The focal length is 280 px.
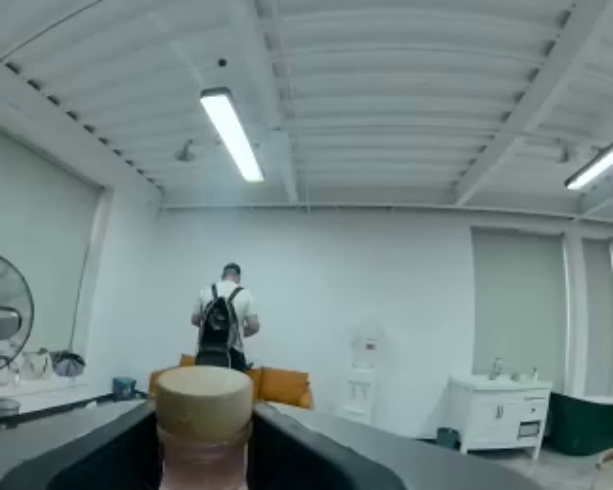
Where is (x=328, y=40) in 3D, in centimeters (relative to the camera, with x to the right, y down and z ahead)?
(20.3, -123.9, 164.7)

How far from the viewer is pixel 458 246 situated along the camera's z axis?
137.18 inches

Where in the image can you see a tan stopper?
[205,402]

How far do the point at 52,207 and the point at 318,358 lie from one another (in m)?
3.331

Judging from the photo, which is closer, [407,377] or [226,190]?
[407,377]

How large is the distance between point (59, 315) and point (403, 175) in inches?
158.51

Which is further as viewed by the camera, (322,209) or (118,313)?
(322,209)

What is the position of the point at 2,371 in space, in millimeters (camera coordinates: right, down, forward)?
(-2354, 1040, 1323)

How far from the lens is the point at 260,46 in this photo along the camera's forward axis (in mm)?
1532

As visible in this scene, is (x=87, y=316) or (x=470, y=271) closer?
(x=87, y=316)

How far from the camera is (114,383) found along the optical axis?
2742mm

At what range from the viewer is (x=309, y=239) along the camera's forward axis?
3595mm

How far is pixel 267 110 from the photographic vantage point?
201.6 centimetres

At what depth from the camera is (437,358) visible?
3153 mm

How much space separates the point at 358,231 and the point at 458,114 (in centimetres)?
169.9

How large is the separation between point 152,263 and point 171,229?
0.560 meters

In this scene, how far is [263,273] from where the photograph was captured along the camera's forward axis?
3.500 metres

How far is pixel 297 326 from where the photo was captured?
130.51 inches
